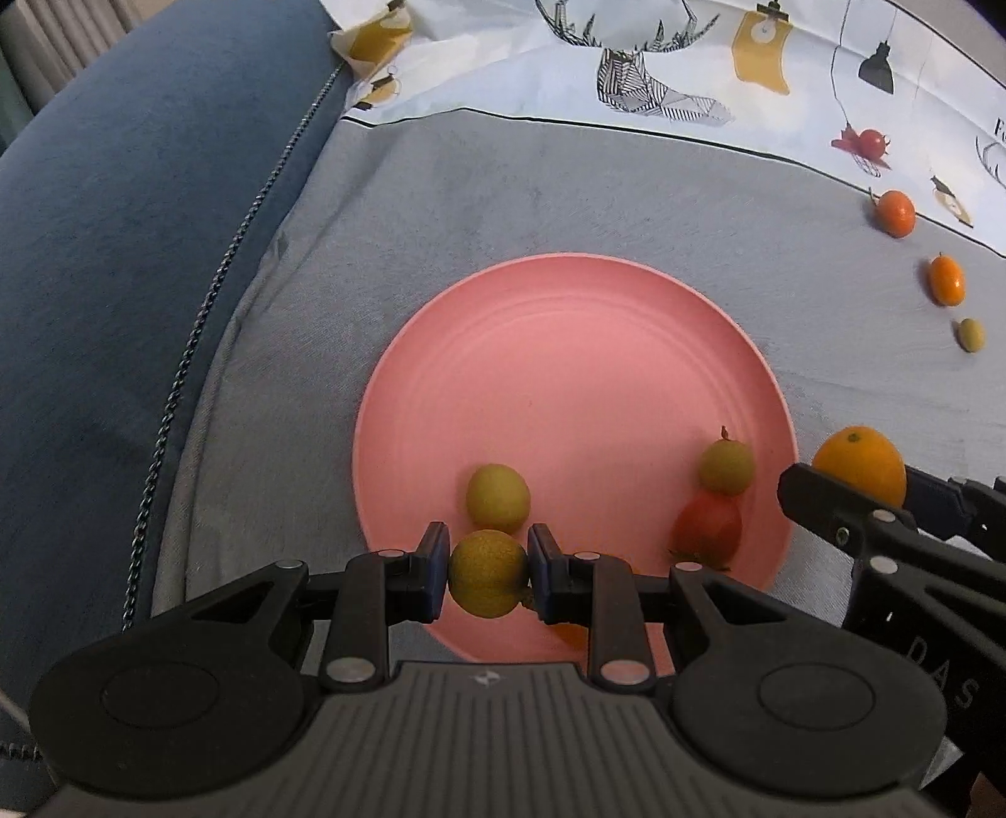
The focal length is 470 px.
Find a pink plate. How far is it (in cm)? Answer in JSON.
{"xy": [566, 352], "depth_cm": 22.4}
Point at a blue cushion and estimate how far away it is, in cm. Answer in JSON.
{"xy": [126, 265], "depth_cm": 15.8}
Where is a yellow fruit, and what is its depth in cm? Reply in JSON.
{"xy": [497, 498], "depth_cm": 18.7}
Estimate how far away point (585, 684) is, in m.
0.06
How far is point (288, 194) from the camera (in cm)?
28.4
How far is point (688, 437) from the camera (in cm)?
20.7
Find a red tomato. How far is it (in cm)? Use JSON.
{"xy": [707, 527], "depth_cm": 17.7}
